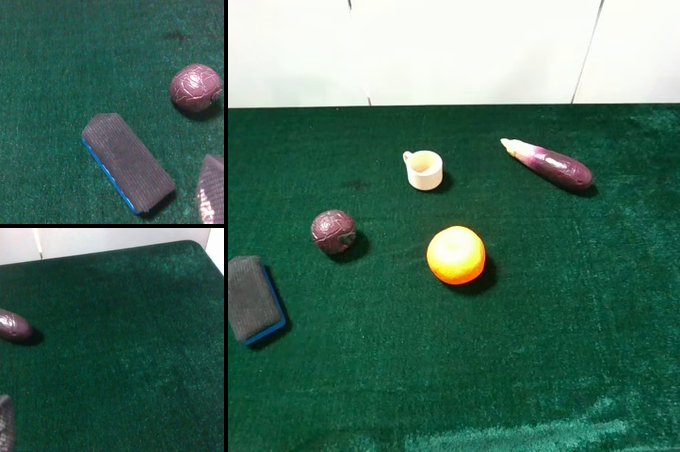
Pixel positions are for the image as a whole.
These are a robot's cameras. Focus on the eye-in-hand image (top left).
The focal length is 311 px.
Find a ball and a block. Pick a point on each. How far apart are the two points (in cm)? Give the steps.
Ball: pixel (195, 87), depth ≈ 37.7 cm
Block: pixel (126, 162), depth ≈ 34.2 cm
Offset across the image ≈ 12.2 cm
Depth offset = 37.7 - 34.2 = 3.5 cm
Total distance = √(offset across the image² + depth offset²) = √(12.2² + 3.5²) = 12.7 cm
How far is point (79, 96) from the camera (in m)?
0.423
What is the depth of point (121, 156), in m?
0.345
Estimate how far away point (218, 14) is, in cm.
51.8
